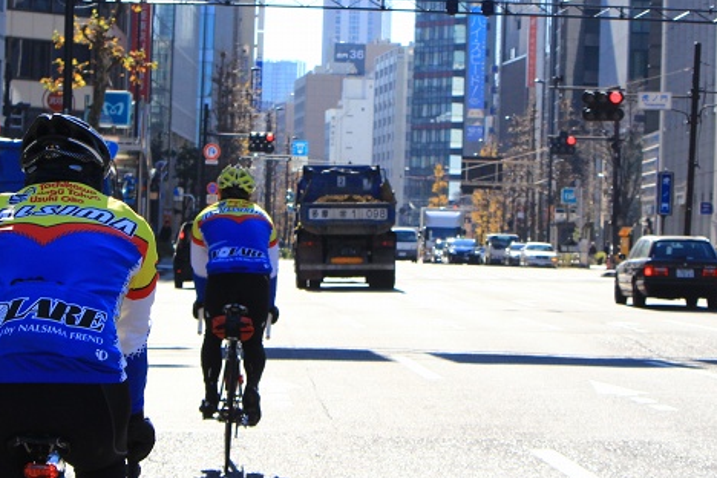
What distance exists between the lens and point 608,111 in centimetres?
4046

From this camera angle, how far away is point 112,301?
13.9ft

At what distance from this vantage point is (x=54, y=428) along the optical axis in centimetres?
399

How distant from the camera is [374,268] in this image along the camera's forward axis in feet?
123

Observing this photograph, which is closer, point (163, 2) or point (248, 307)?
point (248, 307)

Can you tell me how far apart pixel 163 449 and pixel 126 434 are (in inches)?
221

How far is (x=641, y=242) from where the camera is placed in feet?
107

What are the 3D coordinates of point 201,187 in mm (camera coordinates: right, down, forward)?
(-7278, -2377, 70157)

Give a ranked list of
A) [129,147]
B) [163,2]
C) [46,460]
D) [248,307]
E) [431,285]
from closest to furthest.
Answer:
1. [46,460]
2. [248,307]
3. [163,2]
4. [431,285]
5. [129,147]

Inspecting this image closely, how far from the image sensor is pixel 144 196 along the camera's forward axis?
59010mm

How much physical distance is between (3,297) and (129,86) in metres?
73.4

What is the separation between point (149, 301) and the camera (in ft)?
15.1

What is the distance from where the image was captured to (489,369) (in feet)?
52.9

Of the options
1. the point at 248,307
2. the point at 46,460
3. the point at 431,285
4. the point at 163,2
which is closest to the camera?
the point at 46,460

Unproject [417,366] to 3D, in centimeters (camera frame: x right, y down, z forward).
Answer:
(63, 137, 1628)

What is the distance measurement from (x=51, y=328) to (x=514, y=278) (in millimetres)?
49647

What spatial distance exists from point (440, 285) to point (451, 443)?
32.2 metres

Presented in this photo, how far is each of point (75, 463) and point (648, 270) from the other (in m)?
27.8

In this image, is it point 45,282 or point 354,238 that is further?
point 354,238

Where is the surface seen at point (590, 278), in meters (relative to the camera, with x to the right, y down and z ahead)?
(8.93, 1.50, 58.80)

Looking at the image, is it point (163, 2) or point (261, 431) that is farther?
point (163, 2)

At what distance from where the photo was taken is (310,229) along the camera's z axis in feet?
122

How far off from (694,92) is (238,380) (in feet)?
146
